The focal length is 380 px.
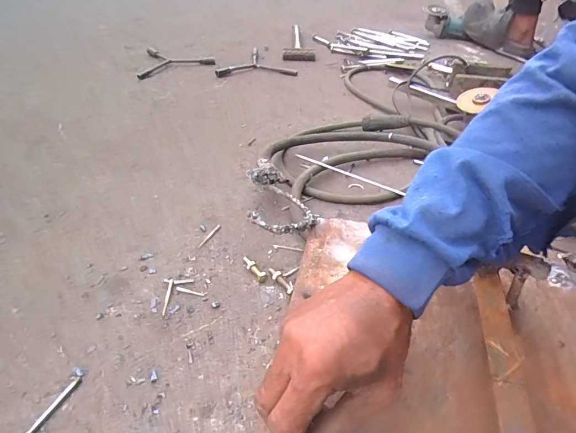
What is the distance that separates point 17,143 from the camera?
705 millimetres

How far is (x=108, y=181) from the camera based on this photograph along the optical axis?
0.607 metres

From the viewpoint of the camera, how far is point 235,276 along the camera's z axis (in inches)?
18.03

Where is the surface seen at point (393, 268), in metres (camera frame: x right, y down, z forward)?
(0.070, 0.035, 0.250)

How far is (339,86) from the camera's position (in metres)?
0.953

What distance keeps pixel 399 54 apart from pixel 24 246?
1.059 metres

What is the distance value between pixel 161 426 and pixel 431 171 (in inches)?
12.03

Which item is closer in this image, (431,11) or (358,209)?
(358,209)

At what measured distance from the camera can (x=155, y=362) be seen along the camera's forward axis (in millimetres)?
369

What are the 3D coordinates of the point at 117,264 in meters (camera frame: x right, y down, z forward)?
(-0.211, 0.060, 0.466)

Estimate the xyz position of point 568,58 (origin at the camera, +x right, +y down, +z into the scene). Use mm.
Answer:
(178, -100, 240)

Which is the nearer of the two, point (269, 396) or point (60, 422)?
point (269, 396)

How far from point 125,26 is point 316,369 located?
1528mm

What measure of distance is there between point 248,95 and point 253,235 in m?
0.493

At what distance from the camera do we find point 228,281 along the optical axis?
0.450 m

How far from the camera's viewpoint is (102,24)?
4.571 ft

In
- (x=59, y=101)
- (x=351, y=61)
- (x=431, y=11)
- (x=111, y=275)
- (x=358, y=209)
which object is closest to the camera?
(x=111, y=275)

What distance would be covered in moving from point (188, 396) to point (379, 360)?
0.201 metres

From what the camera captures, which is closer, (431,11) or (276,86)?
(276,86)

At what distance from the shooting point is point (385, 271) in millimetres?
252

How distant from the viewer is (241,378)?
1.173 feet

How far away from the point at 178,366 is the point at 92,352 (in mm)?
89

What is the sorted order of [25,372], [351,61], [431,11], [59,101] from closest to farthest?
[25,372] < [59,101] < [351,61] < [431,11]
